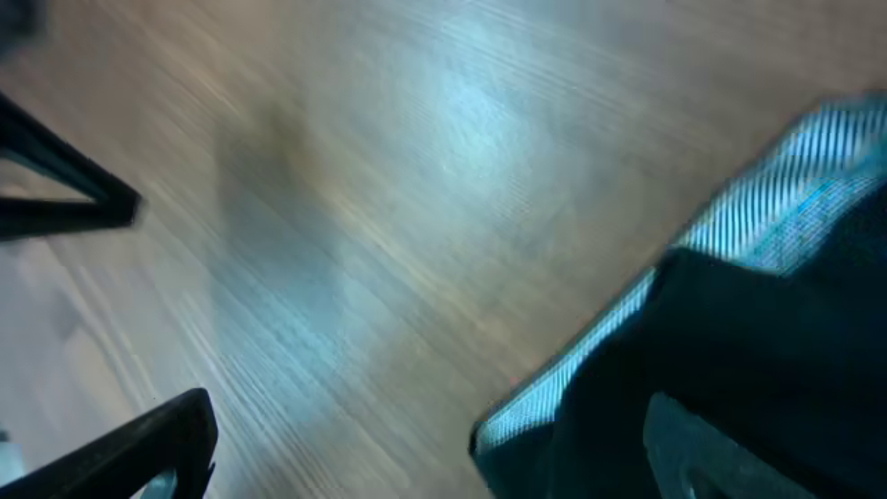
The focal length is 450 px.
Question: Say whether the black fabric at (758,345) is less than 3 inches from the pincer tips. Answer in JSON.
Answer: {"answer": false}

